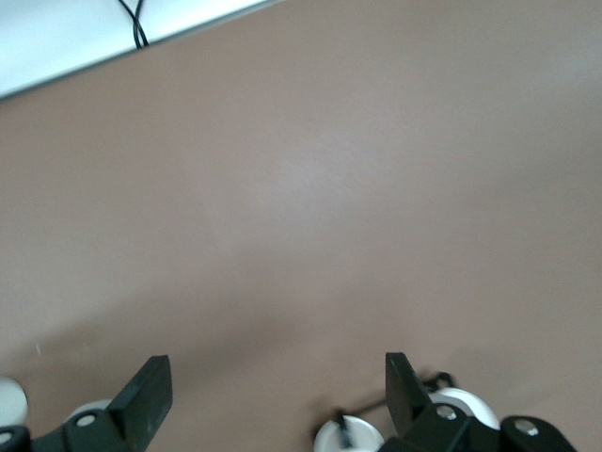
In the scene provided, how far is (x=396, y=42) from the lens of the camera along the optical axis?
1.891ft

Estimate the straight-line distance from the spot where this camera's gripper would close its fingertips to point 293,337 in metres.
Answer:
0.436

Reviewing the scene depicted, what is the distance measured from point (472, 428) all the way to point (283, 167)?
19.75 inches

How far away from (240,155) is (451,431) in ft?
1.697

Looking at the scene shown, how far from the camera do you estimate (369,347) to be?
1.948 feet

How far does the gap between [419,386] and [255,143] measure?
49.6 centimetres

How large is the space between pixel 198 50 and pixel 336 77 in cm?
21.7

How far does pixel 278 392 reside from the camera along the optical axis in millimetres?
586

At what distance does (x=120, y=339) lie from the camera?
0.564 meters

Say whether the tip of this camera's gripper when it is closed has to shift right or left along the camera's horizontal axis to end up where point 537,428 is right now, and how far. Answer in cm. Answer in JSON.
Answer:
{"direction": "right", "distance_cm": 7.1}

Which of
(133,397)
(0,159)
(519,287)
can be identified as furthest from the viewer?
(519,287)

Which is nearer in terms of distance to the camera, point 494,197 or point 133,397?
point 133,397

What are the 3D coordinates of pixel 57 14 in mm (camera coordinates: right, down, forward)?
(-364, -315, 535)

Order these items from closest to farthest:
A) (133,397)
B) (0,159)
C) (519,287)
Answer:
(133,397), (0,159), (519,287)

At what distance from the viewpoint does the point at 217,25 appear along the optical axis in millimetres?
555

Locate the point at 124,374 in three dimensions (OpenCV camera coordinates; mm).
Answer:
(-280, 230, 566)

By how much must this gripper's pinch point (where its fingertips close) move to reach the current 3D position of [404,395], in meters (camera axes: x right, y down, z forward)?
(0.044, -0.005, -0.046)

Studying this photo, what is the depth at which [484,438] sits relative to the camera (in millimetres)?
99

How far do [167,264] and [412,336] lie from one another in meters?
0.411

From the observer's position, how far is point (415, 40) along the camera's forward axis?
0.578 meters

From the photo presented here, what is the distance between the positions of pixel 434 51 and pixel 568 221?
0.364 m

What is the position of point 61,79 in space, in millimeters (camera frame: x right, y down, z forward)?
(-363, -222, 541)

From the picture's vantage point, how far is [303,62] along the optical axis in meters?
0.567

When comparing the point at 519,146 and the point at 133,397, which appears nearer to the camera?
the point at 133,397

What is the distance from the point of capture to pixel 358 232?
0.585 meters

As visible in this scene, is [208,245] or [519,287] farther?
[519,287]

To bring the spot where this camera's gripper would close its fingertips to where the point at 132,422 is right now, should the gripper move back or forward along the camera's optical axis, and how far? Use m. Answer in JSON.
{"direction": "back", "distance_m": 0.048}
